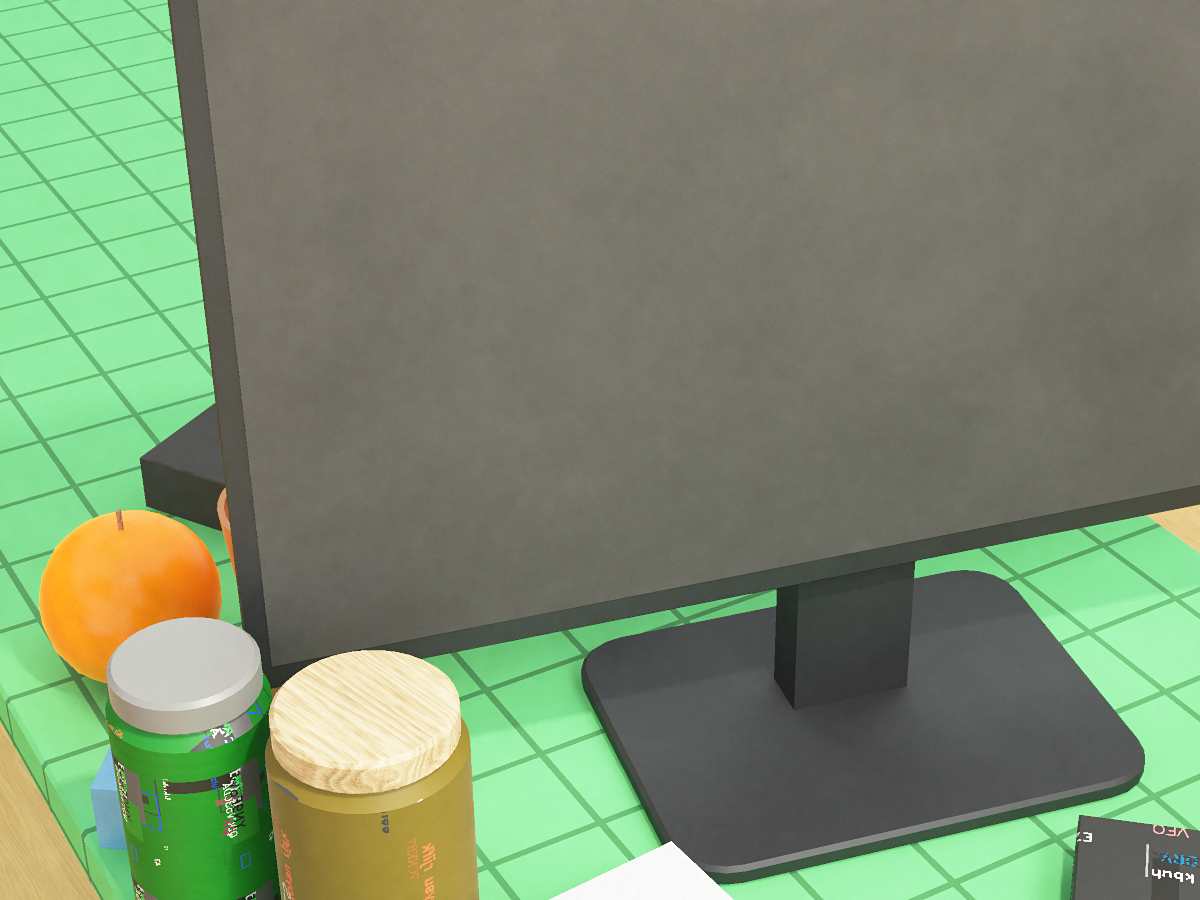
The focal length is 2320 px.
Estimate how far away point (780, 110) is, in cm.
87.4
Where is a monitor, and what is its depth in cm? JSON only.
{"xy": [708, 369], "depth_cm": 92.3}
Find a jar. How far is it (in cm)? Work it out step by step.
Pixel: (193, 761)
Opposite edges: (113, 764), (264, 757)
Apparent span = sqrt((264 - 113)^2 + (764 - 757)^2) = 151 px
Real span ≈ 5.7 cm
Depth = focal length * real span / apparent span = 2320 * 5.7 / 151 = 87.6 cm
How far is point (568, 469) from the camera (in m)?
0.927
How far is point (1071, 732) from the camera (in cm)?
102.7
